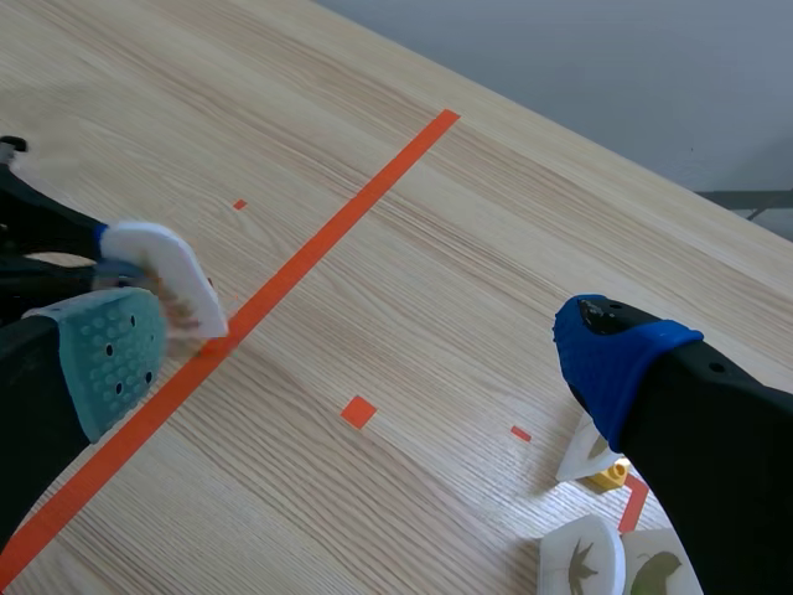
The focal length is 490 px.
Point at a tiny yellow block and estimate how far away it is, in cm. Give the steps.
Pixel: (612, 482)
Endpoints: (598, 485), (627, 470)
Apparent size = √((627 - 598)² + (485 - 470)²) = 33 px
Physical size ≈ 2.4 cm
Depth = focal length · physical size / apparent size = 490 · 2.4 / 33 = 35.6 cm
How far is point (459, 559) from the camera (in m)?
0.313
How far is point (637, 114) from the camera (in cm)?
115.6
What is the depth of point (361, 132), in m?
0.496
